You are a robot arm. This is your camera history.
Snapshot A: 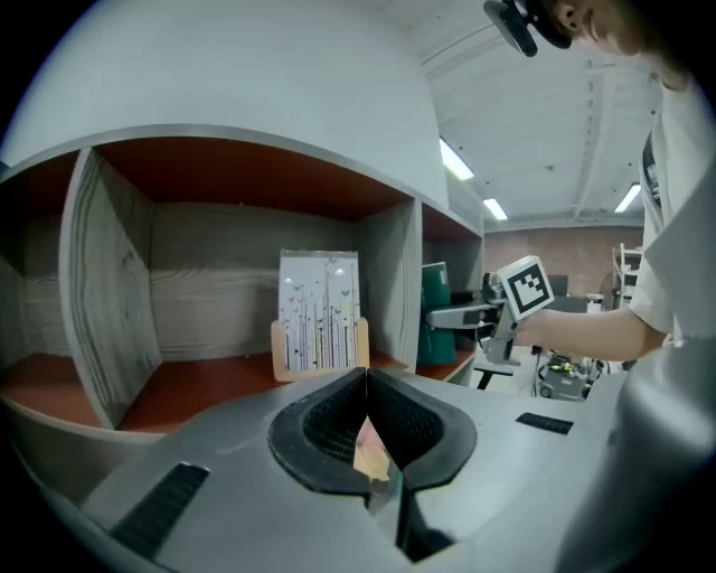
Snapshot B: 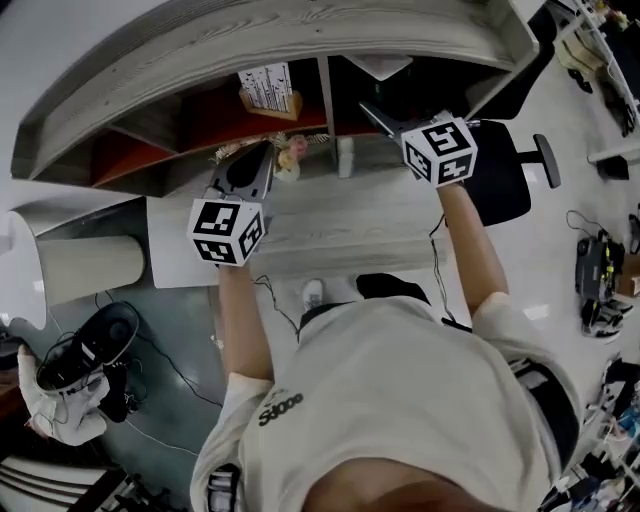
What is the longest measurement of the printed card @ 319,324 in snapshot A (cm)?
13.0 cm.
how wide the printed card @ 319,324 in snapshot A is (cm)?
8.9 cm.
